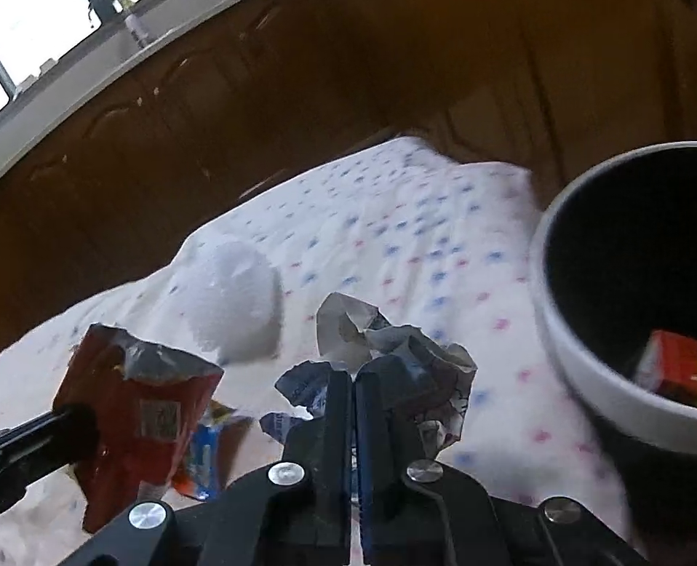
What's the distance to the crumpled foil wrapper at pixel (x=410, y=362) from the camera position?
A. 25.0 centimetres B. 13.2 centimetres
B. 13.2 centimetres
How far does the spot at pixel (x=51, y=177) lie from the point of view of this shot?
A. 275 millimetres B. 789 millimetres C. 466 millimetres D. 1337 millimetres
D. 1337 millimetres
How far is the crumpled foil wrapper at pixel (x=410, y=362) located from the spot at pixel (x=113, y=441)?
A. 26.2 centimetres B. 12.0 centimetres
B. 12.0 centimetres
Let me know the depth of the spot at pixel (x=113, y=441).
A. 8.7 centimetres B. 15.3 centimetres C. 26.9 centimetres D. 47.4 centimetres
B. 15.3 centimetres
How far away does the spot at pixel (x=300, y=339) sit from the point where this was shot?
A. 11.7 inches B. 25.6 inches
A. 11.7 inches
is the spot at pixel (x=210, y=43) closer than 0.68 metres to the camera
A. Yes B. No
B. No
